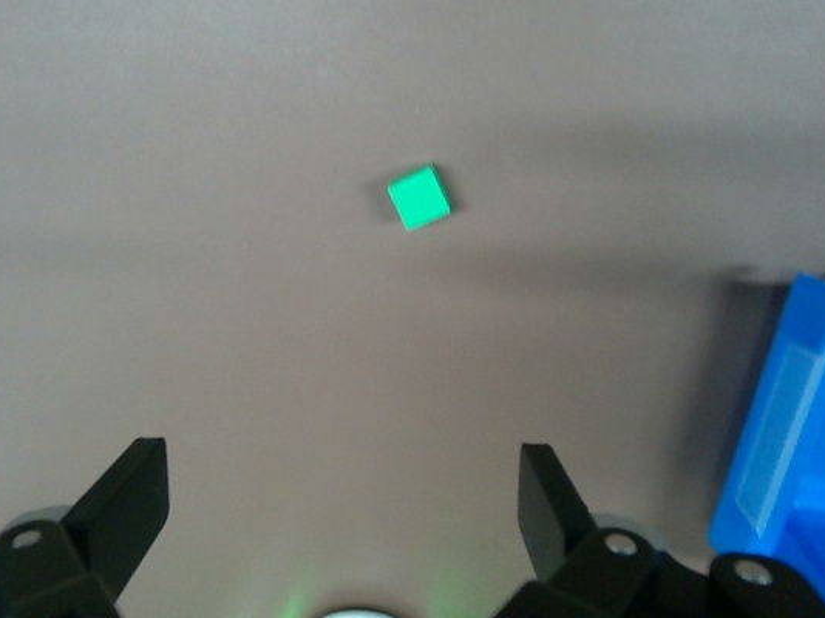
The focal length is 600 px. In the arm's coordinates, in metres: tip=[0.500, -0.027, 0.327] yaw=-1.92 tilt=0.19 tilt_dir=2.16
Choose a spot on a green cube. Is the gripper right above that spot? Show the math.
Green cube: at (419, 196)
Going straight down, the gripper lands at: (413, 236)
Gap right in the picture ≈ 0.005 m
Gap up in the picture ≈ 0.034 m
Picture right, in the arm's axes = (cos(yaw), sin(yaw)) = (cos(-1.92), sin(-1.92)) = (-0.342, -0.940)
Picture up, in the arm's axes = (-sin(yaw), cos(yaw)) = (0.940, -0.342)
Move = gap right * picture right + gap up * picture up = 0.005 * (-0.342, -0.940) + 0.034 * (0.940, -0.342) = (0.030, -0.016) m
Goal = tip + move = (0.500, -0.027) + (0.030, -0.016) = (0.530, -0.043) m
Distance to move = sqrt(0.030^2 + (-0.016)^2) = 0.034 m
Lined up (within 0.02 m)? 0.034 >= 0.02, so no
